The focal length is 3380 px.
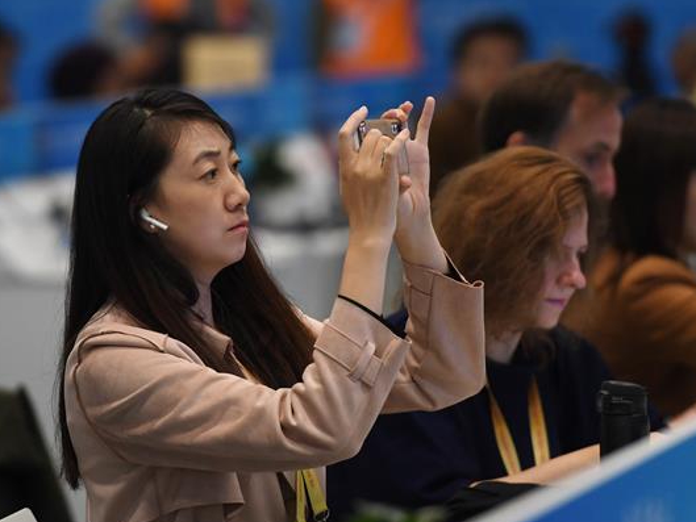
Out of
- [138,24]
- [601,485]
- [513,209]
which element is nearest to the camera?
[601,485]

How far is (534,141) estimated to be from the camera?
641 cm

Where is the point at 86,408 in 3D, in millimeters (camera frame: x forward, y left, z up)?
(4428, 343, -193)

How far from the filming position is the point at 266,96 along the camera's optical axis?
14.6 m

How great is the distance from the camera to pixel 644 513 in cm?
359

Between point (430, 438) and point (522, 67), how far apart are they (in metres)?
1.80

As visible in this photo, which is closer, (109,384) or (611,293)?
(109,384)

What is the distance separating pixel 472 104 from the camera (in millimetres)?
8351

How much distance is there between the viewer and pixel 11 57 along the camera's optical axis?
14.0 m

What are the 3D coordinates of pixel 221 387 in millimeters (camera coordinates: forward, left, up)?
(4252, 159, -159)

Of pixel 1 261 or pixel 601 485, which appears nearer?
pixel 601 485

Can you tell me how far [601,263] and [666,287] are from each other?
216mm

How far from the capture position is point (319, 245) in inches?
473

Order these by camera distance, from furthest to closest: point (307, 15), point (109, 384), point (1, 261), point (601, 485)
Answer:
point (307, 15) > point (1, 261) > point (109, 384) > point (601, 485)

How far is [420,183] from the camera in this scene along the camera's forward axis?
4.67 meters

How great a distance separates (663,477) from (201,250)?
1.08 meters

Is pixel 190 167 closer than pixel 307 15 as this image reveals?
Yes

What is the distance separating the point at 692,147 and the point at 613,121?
0.17 metres

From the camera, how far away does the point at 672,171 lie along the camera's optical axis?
645cm

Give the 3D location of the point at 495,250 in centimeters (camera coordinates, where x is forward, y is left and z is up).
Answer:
(515, -22, 2)

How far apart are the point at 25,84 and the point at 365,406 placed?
19.0 meters

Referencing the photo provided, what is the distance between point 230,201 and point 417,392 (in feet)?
1.53

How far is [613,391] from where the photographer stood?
4.30 m
